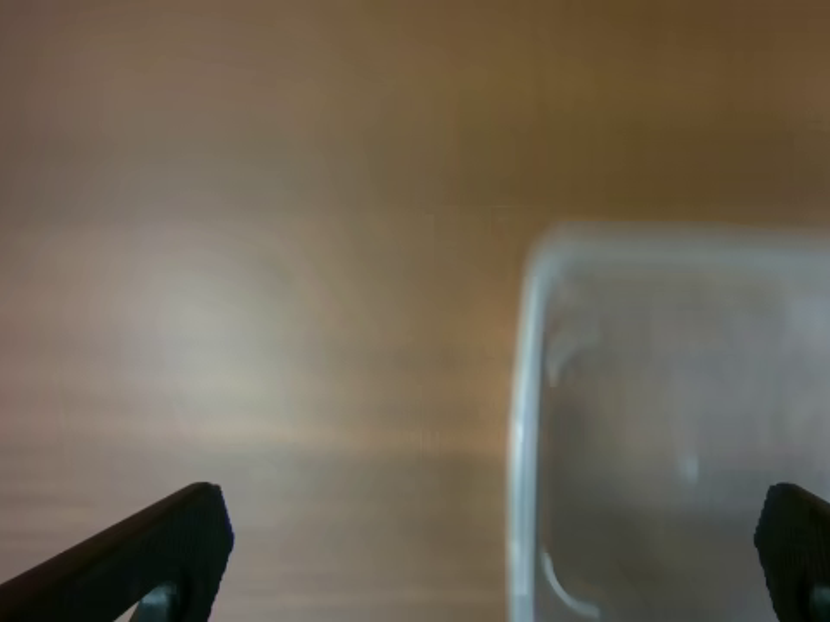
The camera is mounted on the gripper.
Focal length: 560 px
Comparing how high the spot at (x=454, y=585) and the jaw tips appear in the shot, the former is lower.
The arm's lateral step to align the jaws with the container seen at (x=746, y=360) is 12.8 centimetres right.
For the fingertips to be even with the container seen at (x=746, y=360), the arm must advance 17.9 centimetres.
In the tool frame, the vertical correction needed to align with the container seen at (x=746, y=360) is 7.7 centimetres down.
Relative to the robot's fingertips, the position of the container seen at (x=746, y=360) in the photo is higher.
